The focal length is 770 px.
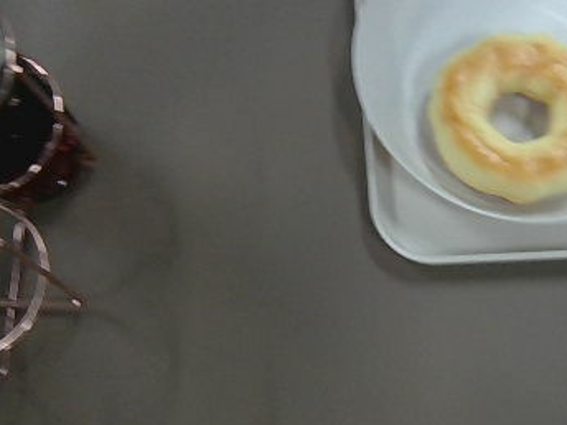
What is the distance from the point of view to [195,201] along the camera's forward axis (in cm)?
46.8

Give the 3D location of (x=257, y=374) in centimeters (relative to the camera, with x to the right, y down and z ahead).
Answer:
(-1.5, 9.1, 42.9)

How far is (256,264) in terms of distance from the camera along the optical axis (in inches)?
17.75

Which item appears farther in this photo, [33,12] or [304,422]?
[33,12]

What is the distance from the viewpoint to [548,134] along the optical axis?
438 mm

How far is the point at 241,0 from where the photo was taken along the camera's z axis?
1.682 ft

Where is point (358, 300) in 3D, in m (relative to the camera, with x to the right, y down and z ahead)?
(0.043, 0.051, 0.438)

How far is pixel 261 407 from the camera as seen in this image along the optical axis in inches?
16.64

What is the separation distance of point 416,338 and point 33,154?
0.760 ft

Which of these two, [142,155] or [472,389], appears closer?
[472,389]

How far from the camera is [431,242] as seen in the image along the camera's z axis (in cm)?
44.3

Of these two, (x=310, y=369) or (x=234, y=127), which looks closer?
(x=310, y=369)

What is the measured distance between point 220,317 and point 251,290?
2.3cm

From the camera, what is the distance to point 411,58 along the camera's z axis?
48.2 centimetres

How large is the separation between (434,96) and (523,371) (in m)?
0.167

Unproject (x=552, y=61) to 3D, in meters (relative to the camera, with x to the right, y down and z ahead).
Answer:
(0.157, -0.088, 0.444)

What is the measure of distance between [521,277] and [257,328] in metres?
0.156

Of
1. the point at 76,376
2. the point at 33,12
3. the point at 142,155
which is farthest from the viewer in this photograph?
the point at 33,12

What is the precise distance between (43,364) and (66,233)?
79 mm

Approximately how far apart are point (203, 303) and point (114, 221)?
0.245 ft

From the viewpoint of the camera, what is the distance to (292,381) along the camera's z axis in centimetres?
42.6

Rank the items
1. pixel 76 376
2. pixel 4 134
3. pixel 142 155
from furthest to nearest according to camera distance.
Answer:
1. pixel 142 155
2. pixel 76 376
3. pixel 4 134

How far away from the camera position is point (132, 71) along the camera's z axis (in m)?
0.501
